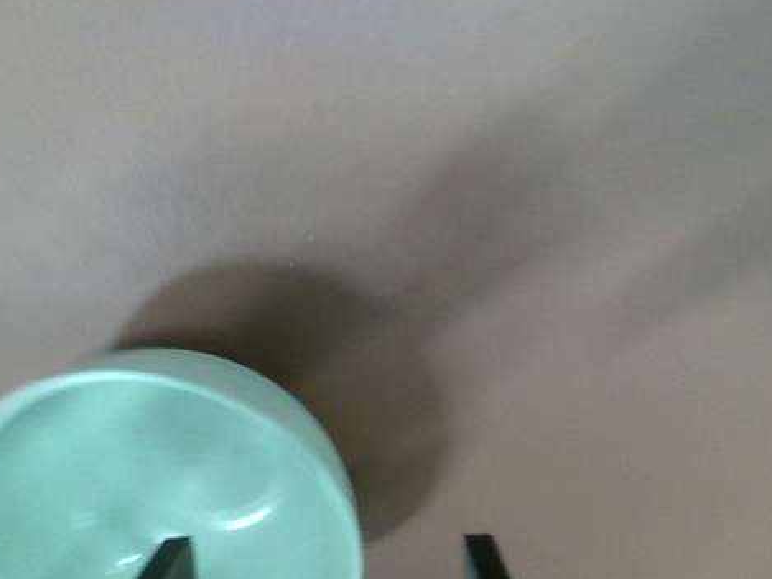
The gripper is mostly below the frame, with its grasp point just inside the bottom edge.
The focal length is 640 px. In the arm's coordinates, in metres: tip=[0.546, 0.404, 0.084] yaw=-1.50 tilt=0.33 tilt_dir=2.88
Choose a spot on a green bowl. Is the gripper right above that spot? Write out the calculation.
Green bowl: pixel (157, 522)
Where the gripper would land: (366, 388)
Error right in the image ≈ -0.085 m
Error up in the image ≈ -0.058 m
Image right, in the arm's axes = (cos(yaw), sin(yaw)) = (cos(-1.50), sin(-1.50)) = (0.071, -0.997)
Image up, in the arm's axes = (-sin(yaw), cos(yaw)) = (0.997, 0.071)
Move = error right × image right + error up × image up = -0.085 × (0.071, -0.997) + (-0.058) × (0.997, 0.071) = (-0.064, 0.081) m
New position = tip + move = (0.546, 0.404) + (-0.064, 0.081) = (0.482, 0.485) m
Length of the move = √((-0.064)² + 0.081²) = 0.103 m
Lined up (within 0.02 m)? 0.103 ≥ 0.02, so no
